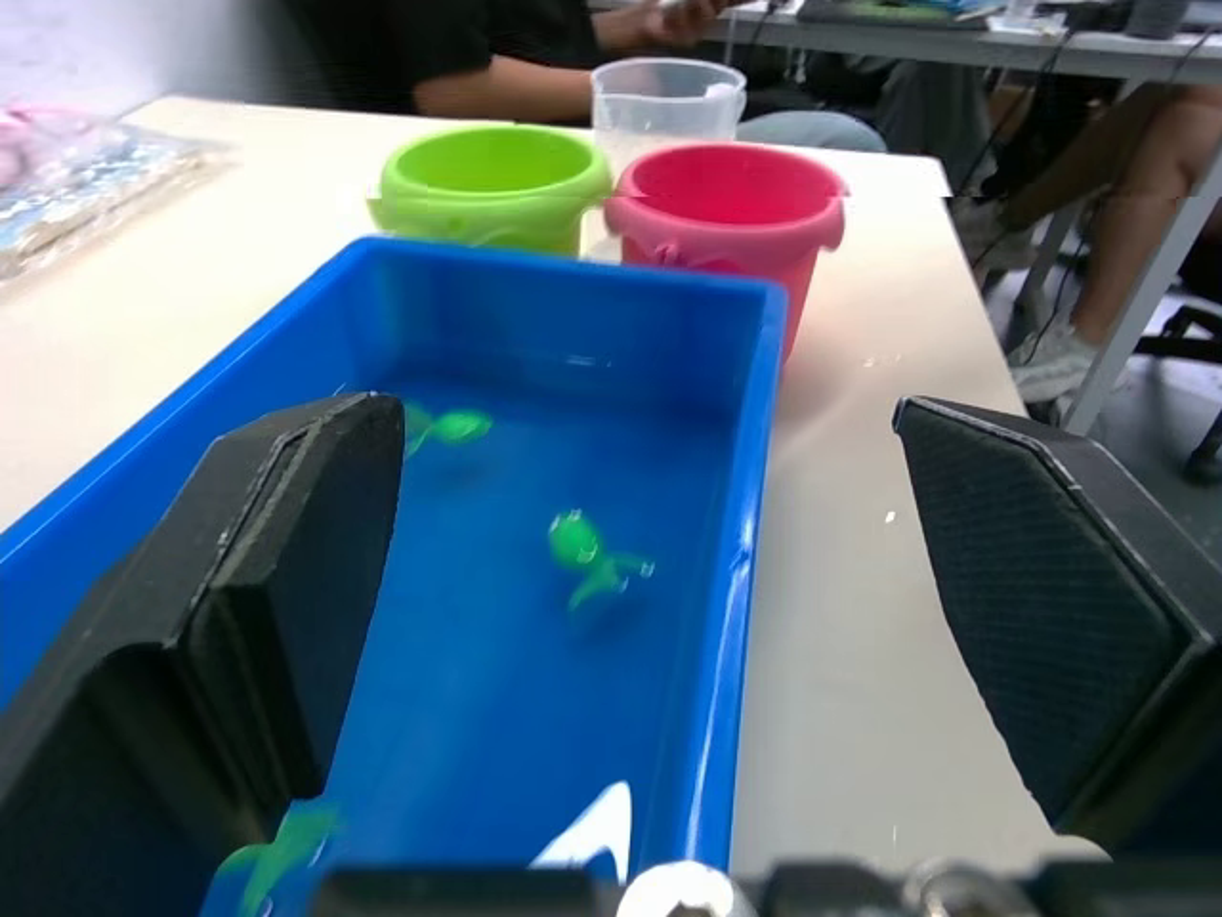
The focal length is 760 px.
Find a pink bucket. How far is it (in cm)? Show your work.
Location: (718, 209)
Edges: (633, 164), (812, 266)
Apparent size = √((812 − 633)² + (266 − 164)²) = 206 px
True size ≈ 10.9 cm
Distance from the camera = focal length × true size ÷ apparent size = 760 × 10.9 ÷ 206 = 40.2 cm
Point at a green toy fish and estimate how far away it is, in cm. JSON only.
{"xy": [455, 428], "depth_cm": 33.9}
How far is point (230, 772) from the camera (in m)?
0.061
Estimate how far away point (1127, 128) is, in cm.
140.3
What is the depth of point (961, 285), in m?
0.483
